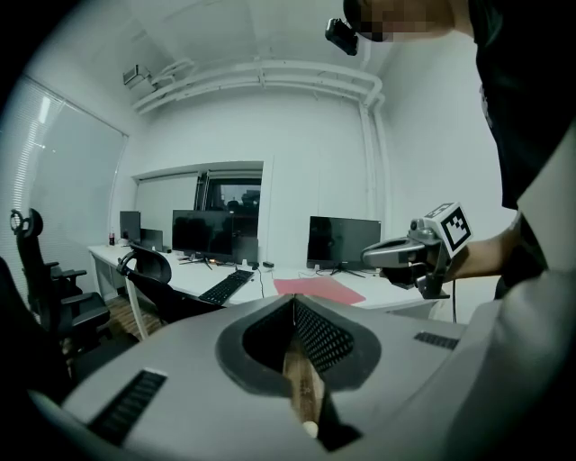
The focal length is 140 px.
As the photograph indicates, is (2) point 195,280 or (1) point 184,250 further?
(1) point 184,250

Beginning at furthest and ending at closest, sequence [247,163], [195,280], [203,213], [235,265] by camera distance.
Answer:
[247,163] → [235,265] → [203,213] → [195,280]

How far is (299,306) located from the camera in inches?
3.85

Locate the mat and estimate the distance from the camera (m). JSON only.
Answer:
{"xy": [319, 287], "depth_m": 0.816}

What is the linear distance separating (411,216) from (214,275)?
169.7 cm

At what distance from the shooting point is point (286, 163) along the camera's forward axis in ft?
4.228

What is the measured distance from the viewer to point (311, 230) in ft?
3.510

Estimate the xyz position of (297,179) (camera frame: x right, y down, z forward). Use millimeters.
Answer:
(68, -494, 1288)

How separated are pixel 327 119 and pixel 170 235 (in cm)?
238.6

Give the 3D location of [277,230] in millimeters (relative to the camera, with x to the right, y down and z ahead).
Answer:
(-122, 11, 1287)

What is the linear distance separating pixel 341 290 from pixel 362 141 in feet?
5.088

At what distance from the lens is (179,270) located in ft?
2.725

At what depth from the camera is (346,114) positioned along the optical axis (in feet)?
4.227

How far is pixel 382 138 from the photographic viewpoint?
1.203m

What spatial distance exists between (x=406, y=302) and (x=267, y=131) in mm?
1879

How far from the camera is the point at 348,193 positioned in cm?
128.5

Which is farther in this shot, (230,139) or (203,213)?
(230,139)

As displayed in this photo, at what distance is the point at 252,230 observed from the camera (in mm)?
1523
